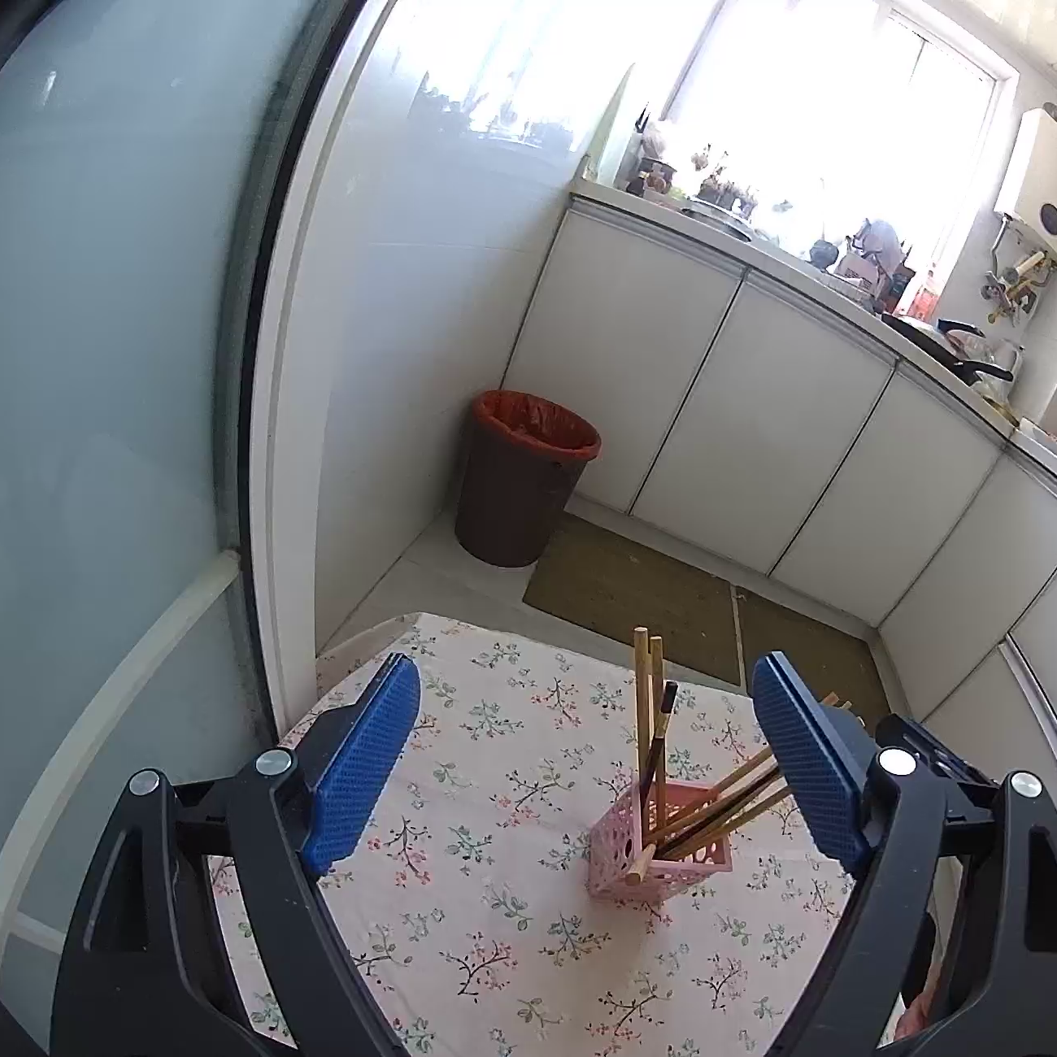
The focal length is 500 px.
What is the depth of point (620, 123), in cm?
83.7
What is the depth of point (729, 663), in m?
1.04
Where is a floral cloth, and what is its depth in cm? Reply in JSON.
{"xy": [469, 923], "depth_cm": 27.3}
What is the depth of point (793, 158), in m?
1.20
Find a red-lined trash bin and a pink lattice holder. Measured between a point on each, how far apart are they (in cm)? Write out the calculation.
Red-lined trash bin: at (528, 453), depth: about 86.5 cm
Pink lattice holder: at (614, 838), depth: about 32.4 cm
Gap across the image: about 38.6 cm
Depth gap = 86.5 - 32.4 = 54.1 cm
Straight-line distance = sqrt(gap across the image^2 + depth gap^2) = sqrt(38.6^2 + 54.1^2) = 66.5 cm
